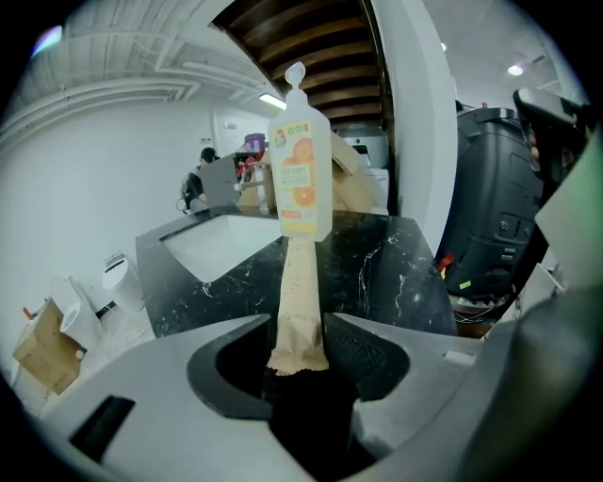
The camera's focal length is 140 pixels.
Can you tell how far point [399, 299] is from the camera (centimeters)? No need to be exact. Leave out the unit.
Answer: 13
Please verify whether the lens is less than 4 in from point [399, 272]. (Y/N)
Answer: N.
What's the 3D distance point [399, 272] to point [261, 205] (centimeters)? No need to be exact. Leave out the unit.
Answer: 51
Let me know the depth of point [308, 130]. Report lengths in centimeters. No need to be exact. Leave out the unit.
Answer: 18
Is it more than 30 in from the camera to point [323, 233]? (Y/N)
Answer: N.
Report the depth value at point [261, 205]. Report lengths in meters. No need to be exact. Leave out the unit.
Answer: 0.54
